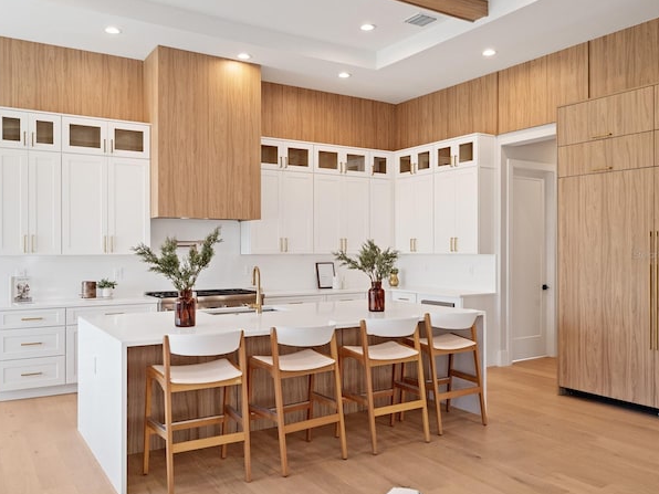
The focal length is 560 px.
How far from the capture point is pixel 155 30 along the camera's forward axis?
4.96 m

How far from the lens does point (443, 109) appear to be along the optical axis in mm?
6890

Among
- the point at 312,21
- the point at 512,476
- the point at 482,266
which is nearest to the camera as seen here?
the point at 512,476

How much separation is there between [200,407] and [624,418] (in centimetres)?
320

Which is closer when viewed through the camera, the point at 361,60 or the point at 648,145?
the point at 648,145

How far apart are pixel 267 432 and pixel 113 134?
328cm

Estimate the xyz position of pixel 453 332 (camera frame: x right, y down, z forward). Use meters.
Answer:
(1.03, 0.70, 4.63)

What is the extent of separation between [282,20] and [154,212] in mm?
2206

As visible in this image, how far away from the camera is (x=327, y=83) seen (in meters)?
6.64

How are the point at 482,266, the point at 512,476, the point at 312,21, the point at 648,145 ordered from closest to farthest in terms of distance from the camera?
1. the point at 512,476
2. the point at 648,145
3. the point at 312,21
4. the point at 482,266

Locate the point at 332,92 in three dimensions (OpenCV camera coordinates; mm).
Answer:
(34, -1938, 7038)

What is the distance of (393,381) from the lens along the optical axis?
14.2ft

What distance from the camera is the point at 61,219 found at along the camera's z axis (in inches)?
205

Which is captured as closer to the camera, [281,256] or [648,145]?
[648,145]

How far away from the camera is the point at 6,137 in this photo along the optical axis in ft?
16.3

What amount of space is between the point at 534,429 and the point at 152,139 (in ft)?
14.1

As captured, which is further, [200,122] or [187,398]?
[200,122]

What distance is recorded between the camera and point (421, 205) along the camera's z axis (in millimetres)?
6883

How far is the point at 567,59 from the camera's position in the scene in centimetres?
547

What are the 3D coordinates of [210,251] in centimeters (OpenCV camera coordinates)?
(-76, 3, 356)

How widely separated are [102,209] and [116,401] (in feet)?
9.27

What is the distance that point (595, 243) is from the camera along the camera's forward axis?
4.77m

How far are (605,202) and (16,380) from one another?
521 cm
